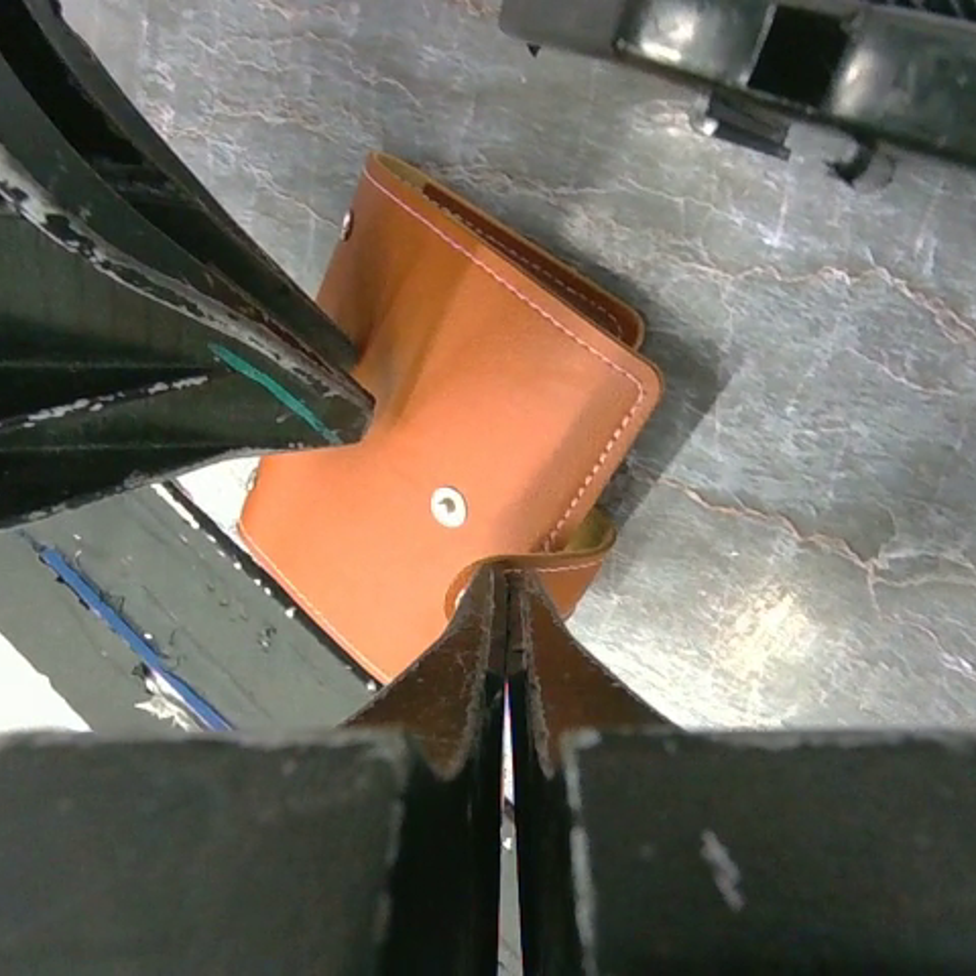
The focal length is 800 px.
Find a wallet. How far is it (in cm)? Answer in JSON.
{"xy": [513, 387], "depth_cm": 15.9}
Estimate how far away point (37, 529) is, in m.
0.28
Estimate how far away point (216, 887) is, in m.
0.03
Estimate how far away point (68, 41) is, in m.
0.12
